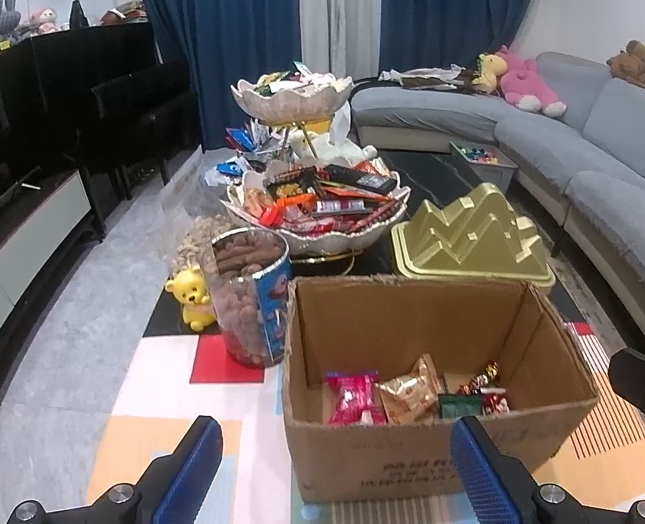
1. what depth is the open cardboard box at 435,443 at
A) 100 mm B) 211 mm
B
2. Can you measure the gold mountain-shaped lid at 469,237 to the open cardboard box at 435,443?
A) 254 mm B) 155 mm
A
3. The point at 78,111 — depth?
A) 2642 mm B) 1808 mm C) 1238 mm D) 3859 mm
C
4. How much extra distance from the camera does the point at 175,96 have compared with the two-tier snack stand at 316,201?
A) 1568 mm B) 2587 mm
A
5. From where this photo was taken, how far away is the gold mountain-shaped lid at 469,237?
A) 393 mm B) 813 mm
A
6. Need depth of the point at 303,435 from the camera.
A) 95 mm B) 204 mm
B
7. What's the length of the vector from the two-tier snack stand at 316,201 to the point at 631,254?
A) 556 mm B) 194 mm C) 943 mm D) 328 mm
C
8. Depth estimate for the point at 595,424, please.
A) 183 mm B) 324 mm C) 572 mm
B
